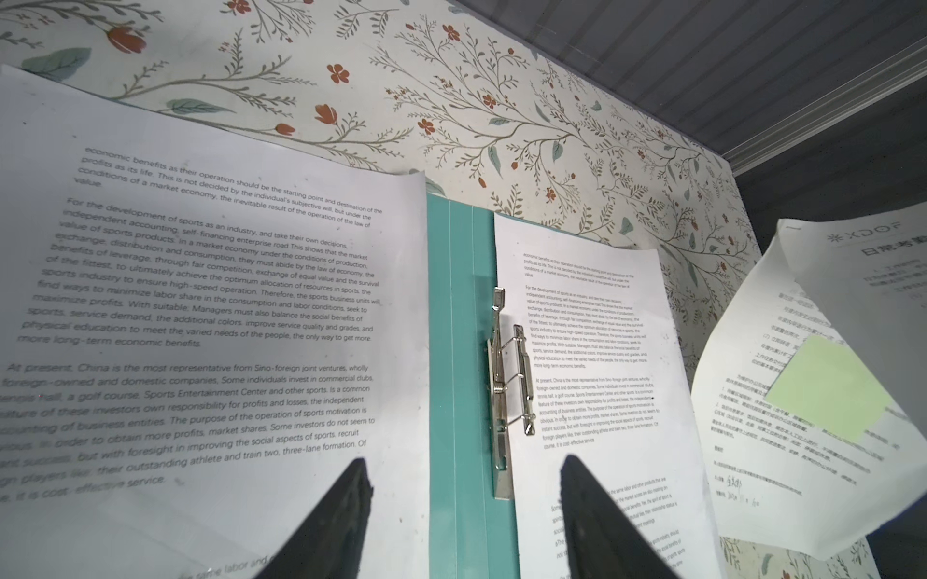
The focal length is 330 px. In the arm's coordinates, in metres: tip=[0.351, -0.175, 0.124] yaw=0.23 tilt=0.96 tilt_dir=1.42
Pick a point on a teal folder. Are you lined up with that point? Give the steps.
Teal folder: at (471, 533)
Going straight down, the gripper lands at: (369, 459)
Offset right in the picture ≈ 0.067 m
Offset up in the picture ≈ -0.040 m
Picture right, in the arm's axes = (cos(yaw), sin(yaw)) = (cos(0.23), sin(0.23)) = (0.974, 0.228)
Picture up, in the arm's axes = (-sin(yaw), cos(yaw)) = (-0.228, 0.974)
Move = offset right × picture right + offset up × picture up = 0.067 × (0.974, 0.228) + (-0.040) × (-0.228, 0.974) = (0.074, -0.024) m
New position = tip + move = (0.351, -0.175) + (0.074, -0.024) = (0.425, -0.199) m
Distance to move = √(0.074² + (-0.024)²) = 0.078 m
Lined up (within 0.02 m)? 0.078 ≥ 0.02, so no
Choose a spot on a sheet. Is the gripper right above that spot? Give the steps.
Sheet: at (214, 282)
Going straight down, the gripper lands at: (369, 459)
Offset right in the picture ≈ -0.090 m
Offset up in the picture ≈ 0.081 m
Picture right, in the arm's axes = (cos(yaw), sin(yaw)) = (cos(0.23), sin(0.23)) = (0.974, 0.228)
Picture up, in the arm's axes = (-sin(yaw), cos(yaw)) = (-0.228, 0.974)
Move = offset right × picture right + offset up × picture up = -0.090 × (0.974, 0.228) + 0.081 × (-0.228, 0.974) = (-0.106, 0.058) m
New position = tip + move = (0.351, -0.175) + (-0.106, 0.058) = (0.245, -0.117) m
Distance to move = √((-0.106)² + 0.058²) = 0.121 m
Lined up (within 0.02 m)? 0.121 ≥ 0.02, so no
